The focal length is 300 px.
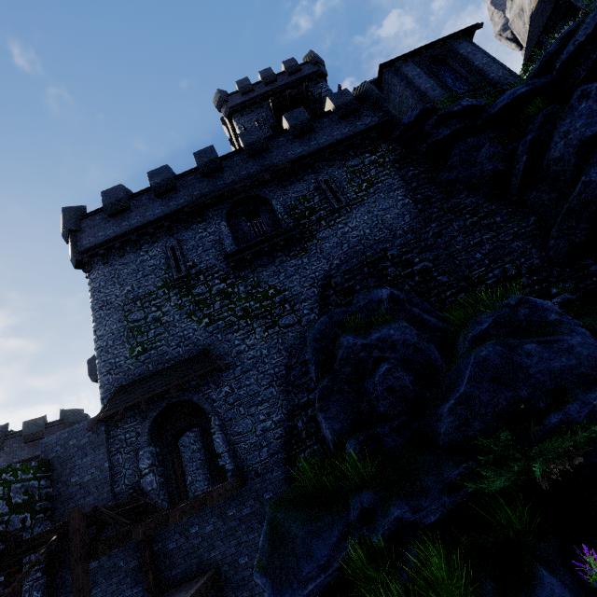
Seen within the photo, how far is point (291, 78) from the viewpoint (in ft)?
96.5

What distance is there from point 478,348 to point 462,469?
2.79 metres

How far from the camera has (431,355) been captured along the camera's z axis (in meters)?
8.81

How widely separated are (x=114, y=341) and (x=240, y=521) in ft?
33.0

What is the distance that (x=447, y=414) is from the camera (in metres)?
7.08

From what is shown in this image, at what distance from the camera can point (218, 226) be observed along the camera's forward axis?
1680 centimetres

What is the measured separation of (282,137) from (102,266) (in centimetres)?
1299

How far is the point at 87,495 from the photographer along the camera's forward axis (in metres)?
12.1

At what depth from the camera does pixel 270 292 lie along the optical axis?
14.7m

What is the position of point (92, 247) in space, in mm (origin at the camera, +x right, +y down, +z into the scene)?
(-11725, -2898, 17016)

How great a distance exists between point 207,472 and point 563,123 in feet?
77.9

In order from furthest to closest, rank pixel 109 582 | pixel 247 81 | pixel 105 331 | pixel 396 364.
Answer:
pixel 247 81 > pixel 105 331 > pixel 109 582 > pixel 396 364

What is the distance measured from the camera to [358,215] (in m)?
15.7

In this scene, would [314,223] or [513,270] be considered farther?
[314,223]

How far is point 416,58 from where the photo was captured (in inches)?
781

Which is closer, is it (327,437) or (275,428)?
(327,437)

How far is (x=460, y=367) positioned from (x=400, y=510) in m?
3.55

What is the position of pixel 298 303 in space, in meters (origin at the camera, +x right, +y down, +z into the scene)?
(0.02, 0.24, 14.21)

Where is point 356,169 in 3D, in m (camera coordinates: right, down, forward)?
(3.31, -7.34, 16.95)

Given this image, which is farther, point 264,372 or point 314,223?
point 314,223

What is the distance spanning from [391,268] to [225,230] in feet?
29.5

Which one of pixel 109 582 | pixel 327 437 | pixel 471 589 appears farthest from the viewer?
pixel 109 582

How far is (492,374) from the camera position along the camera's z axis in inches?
275
